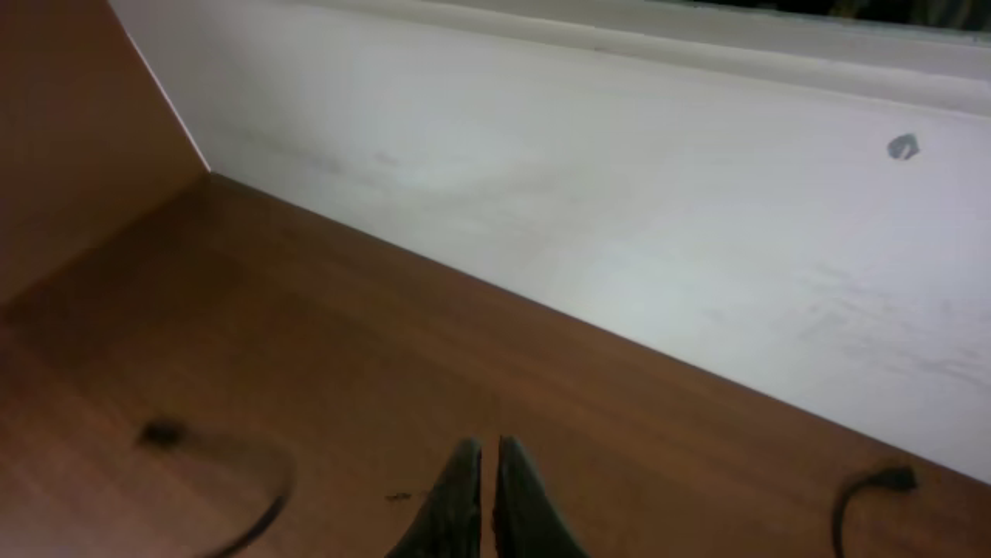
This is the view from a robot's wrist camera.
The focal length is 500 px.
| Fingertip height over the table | 18.0 in |
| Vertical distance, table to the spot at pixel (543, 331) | 0.0 in |
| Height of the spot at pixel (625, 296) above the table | 3.0 in |
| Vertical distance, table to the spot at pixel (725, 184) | 10.5 in |
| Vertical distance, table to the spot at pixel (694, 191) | 9.9 in |
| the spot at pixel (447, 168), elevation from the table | 7.4 in |
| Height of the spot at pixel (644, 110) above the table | 12.6 in |
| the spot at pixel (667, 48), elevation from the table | 14.7 in |
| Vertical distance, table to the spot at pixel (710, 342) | 2.0 in |
